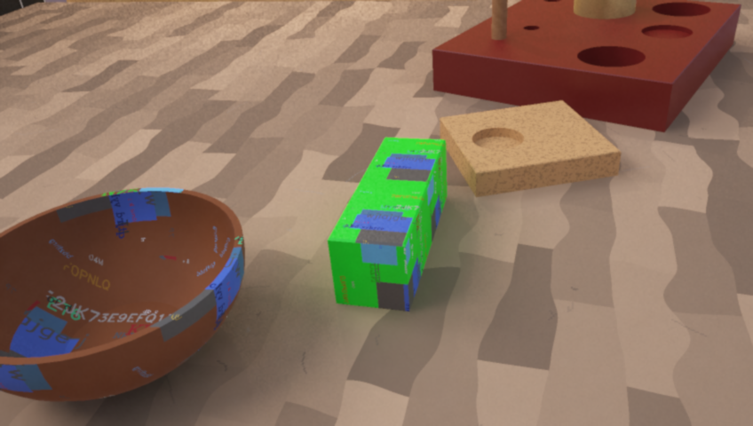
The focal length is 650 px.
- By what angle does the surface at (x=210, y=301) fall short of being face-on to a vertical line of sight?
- 88°.
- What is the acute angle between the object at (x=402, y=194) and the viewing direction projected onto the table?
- 17°.
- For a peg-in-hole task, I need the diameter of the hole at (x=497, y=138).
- 1.1 inches.
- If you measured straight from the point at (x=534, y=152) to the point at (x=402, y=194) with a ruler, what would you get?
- 3.9 inches.
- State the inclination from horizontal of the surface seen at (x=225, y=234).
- 76°.
